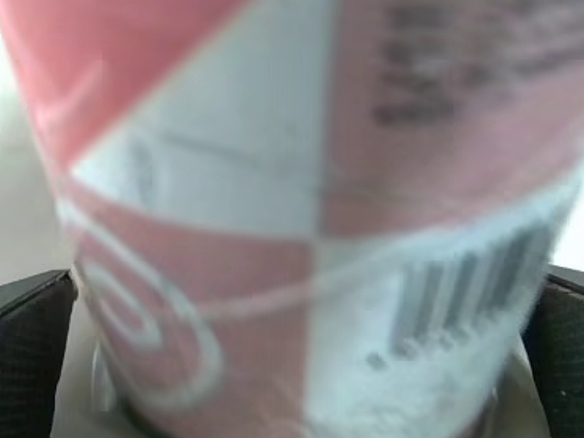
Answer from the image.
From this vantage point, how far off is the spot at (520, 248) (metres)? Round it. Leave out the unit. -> 0.07
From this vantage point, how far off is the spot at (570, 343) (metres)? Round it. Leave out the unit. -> 0.08
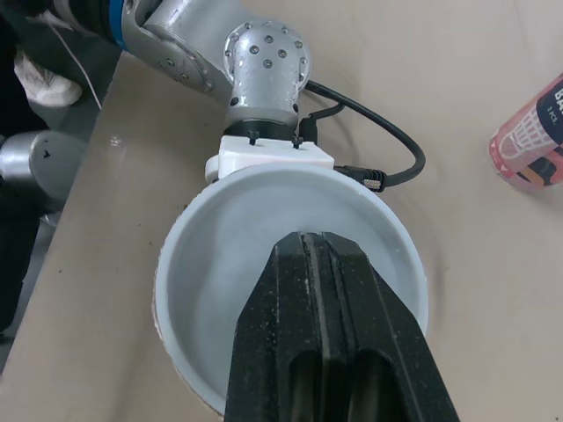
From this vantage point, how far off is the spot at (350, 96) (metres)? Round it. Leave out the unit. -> 0.29
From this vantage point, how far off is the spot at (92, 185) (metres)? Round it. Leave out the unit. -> 0.24
